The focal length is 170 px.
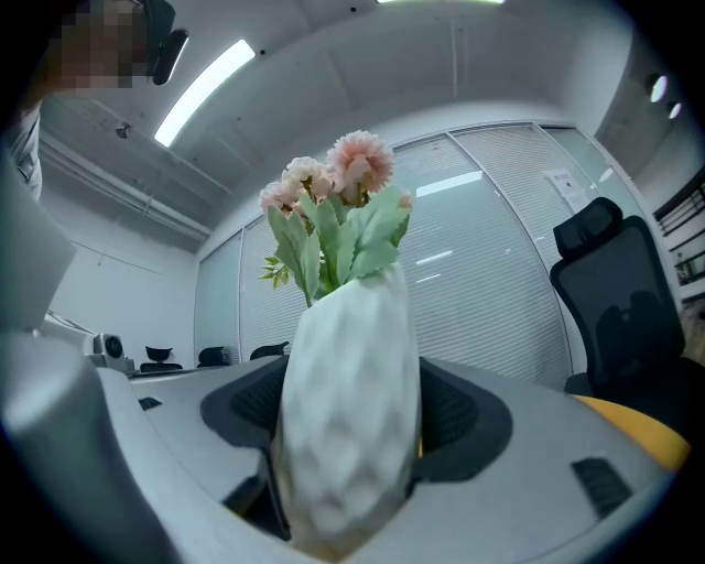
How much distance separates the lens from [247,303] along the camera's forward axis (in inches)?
49.52

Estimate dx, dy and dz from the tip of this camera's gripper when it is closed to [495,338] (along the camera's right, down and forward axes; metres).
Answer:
(0.694, 0.245, 0.533)

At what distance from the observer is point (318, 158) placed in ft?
4.772

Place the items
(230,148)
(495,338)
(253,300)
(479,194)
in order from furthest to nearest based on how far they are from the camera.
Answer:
(230,148)
(253,300)
(479,194)
(495,338)

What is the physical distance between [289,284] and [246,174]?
2.179m

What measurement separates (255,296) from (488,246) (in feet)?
5.410

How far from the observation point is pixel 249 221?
1548mm

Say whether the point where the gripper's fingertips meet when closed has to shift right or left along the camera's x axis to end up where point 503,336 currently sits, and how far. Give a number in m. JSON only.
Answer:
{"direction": "right", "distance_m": 0.740}

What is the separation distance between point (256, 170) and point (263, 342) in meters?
2.289

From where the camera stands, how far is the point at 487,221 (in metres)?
0.779

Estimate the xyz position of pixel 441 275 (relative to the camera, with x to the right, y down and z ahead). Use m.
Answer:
(0.458, -0.009, 0.816)

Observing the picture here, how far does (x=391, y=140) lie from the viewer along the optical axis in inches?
46.93

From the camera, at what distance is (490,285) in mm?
707

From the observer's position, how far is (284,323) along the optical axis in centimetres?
107.3

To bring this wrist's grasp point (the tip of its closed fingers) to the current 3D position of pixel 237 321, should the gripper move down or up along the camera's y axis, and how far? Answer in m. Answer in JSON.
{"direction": "down", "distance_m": 0.324}

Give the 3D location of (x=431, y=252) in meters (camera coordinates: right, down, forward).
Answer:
(0.425, -0.137, 0.864)

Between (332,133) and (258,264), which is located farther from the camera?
(332,133)

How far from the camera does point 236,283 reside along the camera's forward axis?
1.378m

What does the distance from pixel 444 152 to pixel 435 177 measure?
0.299 metres

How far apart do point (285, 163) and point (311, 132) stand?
23.21 inches

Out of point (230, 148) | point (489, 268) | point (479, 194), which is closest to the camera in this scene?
point (489, 268)

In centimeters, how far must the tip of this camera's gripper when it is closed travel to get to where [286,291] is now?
113.4

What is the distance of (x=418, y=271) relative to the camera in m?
0.867

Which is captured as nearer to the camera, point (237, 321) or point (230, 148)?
point (237, 321)

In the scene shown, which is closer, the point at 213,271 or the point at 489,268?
the point at 489,268

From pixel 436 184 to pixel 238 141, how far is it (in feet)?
8.298

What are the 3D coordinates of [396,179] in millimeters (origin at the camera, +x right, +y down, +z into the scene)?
(301, -707, 1072)
